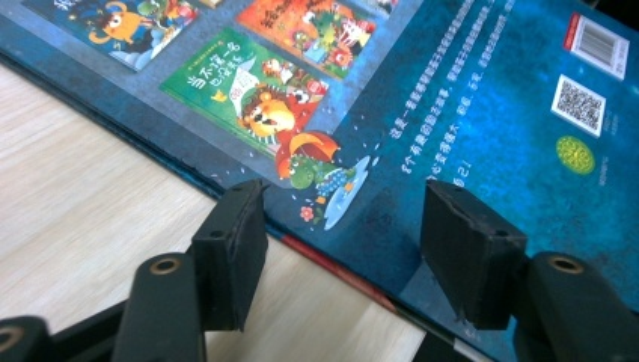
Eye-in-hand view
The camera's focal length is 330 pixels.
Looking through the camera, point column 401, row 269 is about 99 mm away.
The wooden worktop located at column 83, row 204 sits 120 mm from the camera.
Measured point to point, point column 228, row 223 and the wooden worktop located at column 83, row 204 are 83 mm apart.
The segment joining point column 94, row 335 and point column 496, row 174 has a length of 145 mm.
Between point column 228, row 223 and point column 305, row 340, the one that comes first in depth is point column 228, row 223.
